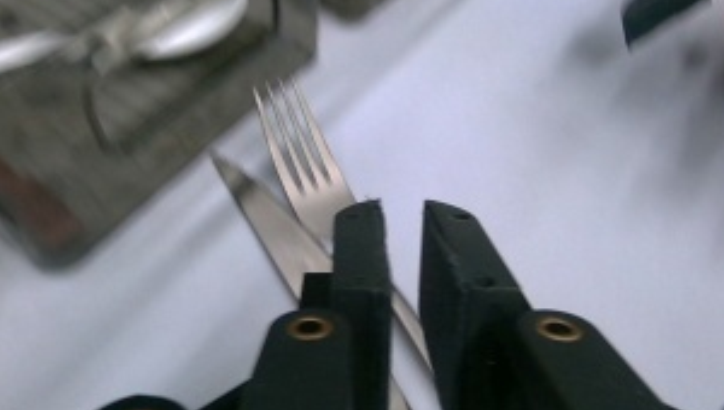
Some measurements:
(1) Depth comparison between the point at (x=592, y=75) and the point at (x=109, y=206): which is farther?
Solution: The point at (x=592, y=75)
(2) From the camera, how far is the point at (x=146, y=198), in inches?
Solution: Approximately 7.5 inches
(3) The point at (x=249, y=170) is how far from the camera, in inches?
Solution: Approximately 8.2 inches
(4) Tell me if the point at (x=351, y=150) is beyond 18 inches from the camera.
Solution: No
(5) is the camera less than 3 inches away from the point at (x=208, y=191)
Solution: No
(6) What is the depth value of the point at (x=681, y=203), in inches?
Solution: Approximately 8.7 inches
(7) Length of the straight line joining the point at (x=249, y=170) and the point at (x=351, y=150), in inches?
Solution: Approximately 1.7 inches
